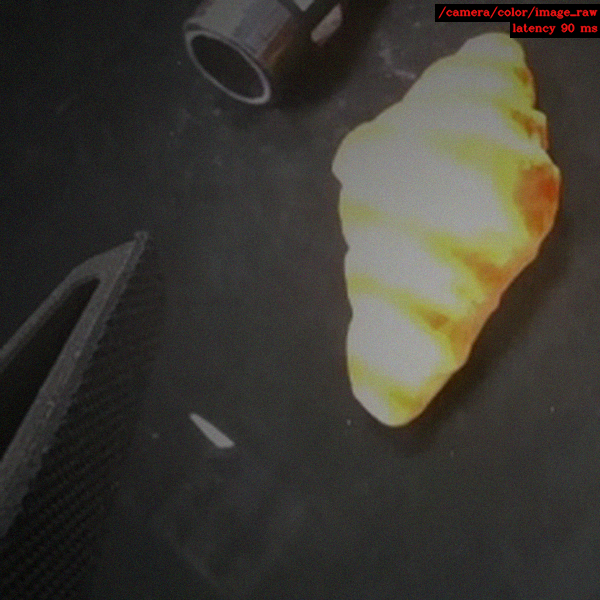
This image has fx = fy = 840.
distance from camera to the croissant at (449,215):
287 mm
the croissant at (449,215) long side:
117 mm
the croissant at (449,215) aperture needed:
78 mm
